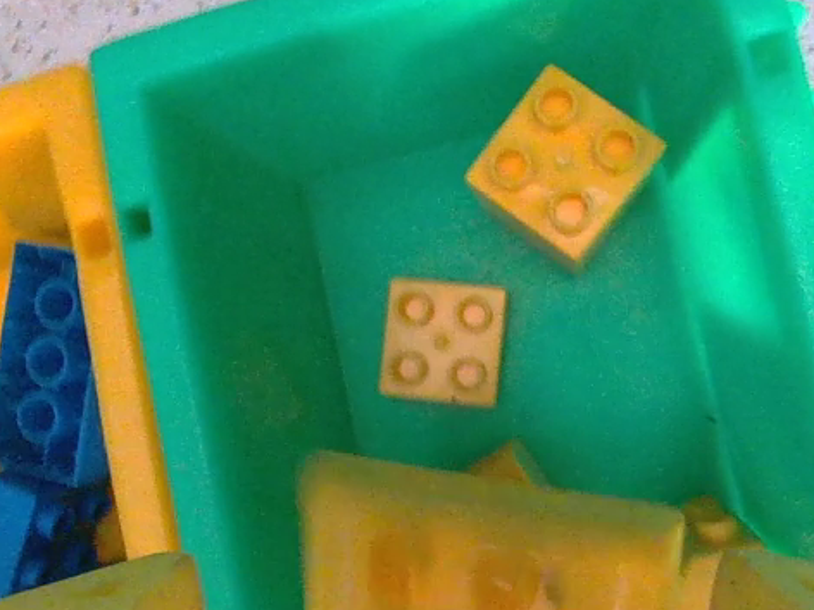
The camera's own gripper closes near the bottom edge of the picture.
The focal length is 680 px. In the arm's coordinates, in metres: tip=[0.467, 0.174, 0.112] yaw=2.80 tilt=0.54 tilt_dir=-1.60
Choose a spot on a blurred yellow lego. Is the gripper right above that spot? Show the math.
Blurred yellow lego: pixel (487, 597)
Spot straight below the gripper: (467, 566)
Error right in the picture ≈ 0.003 m
Error up in the picture ≈ -0.005 m
Picture right, in the arm's axes = (cos(yaw), sin(yaw)) = (cos(2.80), sin(2.80)) = (-0.942, 0.335)
Picture up, in the arm's axes = (-sin(yaw), cos(yaw)) = (-0.335, -0.942)
Move = error right × picture right + error up × picture up = 0.003 × (-0.942, 0.335) + (-0.005) × (-0.335, -0.942) = (-0.001, 0.006) m
New position = tip + move = (0.467, 0.174) + (-0.001, 0.006) = (0.466, 0.180) m
Distance to move = √((-0.001)² + 0.006²) = 0.006 m
Lined up (within 0.02 m)? 0.006 < 0.02, so yes
